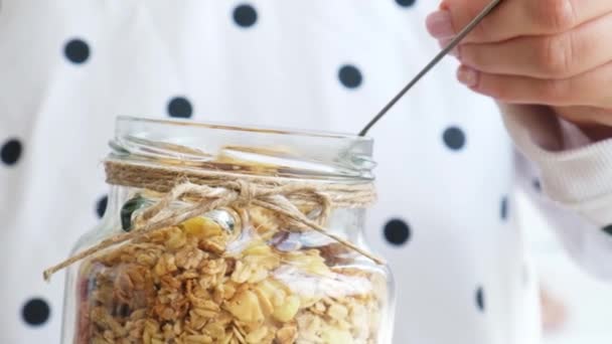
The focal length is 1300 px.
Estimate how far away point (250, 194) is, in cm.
39.2
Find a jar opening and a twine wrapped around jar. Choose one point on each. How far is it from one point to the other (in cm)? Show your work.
Jar opening: at (244, 149), depth ≈ 40.8 cm
Twine wrapped around jar: at (227, 195), depth ≈ 39.2 cm
Gap in the image plane ≈ 1.5 cm
Depth gap = 40.8 − 39.2 = 1.6 cm
Total distance = √(gap in the image plane² + depth gap²) = √(1.5² + 1.6²) = 2.2 cm
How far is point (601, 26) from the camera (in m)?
0.466
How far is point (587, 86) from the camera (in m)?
0.483
